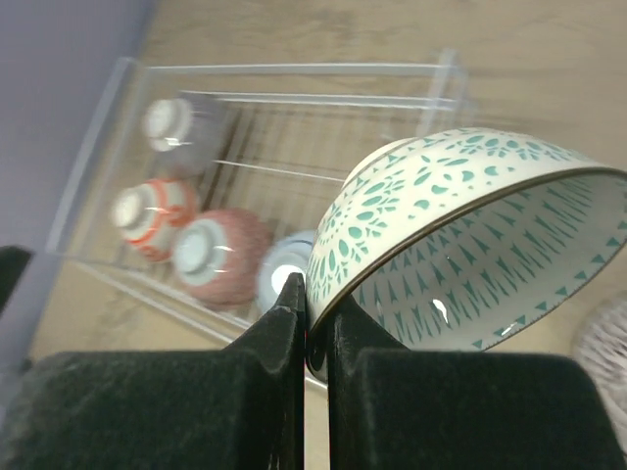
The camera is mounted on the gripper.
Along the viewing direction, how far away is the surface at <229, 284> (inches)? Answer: 15.2 inches
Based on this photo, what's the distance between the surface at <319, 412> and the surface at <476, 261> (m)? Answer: 0.293 metres
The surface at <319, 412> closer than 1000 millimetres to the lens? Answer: Yes
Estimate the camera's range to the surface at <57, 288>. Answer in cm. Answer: 67.1 centimetres
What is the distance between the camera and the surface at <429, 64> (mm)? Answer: 422 millimetres
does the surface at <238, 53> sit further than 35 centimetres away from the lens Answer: Yes
